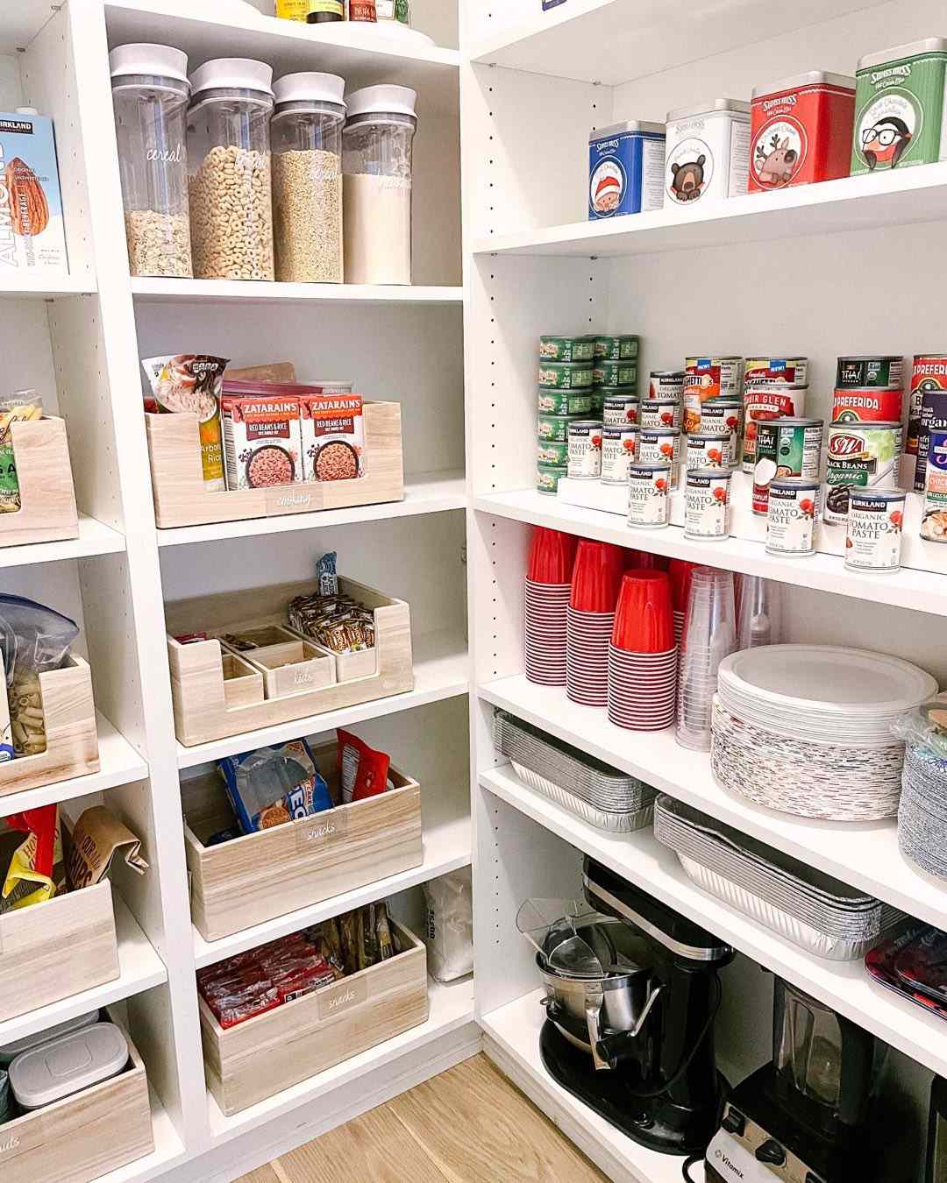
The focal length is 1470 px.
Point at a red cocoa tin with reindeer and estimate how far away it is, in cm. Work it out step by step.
Location: (801, 131)
Edges: (758, 192), (841, 74)
Size in the image = sqrt((841 - 758)^2 + (192 - 74)^2) = 144 px
Real size: about 16.6 cm
Distance = focal length * real size / size in the image = 1470 * 16.6 / 144 = 169.5 cm
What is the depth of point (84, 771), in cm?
198.0
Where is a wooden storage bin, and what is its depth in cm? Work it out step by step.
Location: (274, 499)
Edges: (152, 483), (402, 466)
Size in the image = sqrt((402 - 152)^2 + (483 - 466)^2) = 251 px
Real size: about 34.6 cm
Distance = focal length * real size / size in the image = 1470 * 34.6 / 251 = 202.6 cm
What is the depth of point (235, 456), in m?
2.01
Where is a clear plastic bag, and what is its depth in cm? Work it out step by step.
Location: (449, 925)
Edges: (447, 981), (452, 872)
Size in the image = sqrt((452 - 447)^2 + (981 - 872)^2) = 109 px
Real size: about 18.4 cm
Distance = focal length * real size / size in the image = 1470 * 18.4 / 109 = 248.1 cm
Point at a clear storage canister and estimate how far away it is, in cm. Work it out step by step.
Location: (152, 156)
Edges: (145, 45), (161, 274)
Size in the image = sqrt((161 - 145)^2 + (274 - 45)^2) = 230 px
Real size: about 29.9 cm
Distance = focal length * real size / size in the image = 1470 * 29.9 / 230 = 191.1 cm
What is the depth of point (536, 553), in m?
2.26
